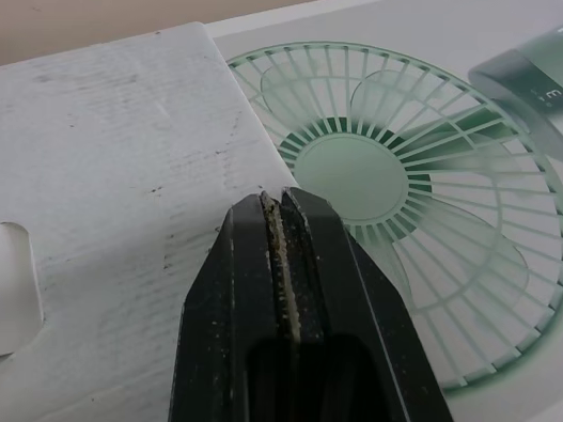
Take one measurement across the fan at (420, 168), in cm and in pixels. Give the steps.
Actual size: about 10.1 cm
Opposite edges: (332, 43), (542, 340)
Apparent size = sqrt((542 - 332)^2 + (340 - 43)^2) = 364 px
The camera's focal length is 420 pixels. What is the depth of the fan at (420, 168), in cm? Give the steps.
Depth = focal length * actual size / apparent size = 420 * 10.1 / 364 = 11.7 cm
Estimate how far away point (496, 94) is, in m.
0.131
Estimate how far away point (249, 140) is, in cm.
11.1
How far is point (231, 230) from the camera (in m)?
0.082
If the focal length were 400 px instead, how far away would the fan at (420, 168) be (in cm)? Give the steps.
Depth = focal length * actual size / apparent size = 400 * 10.1 / 364 = 11.1 cm
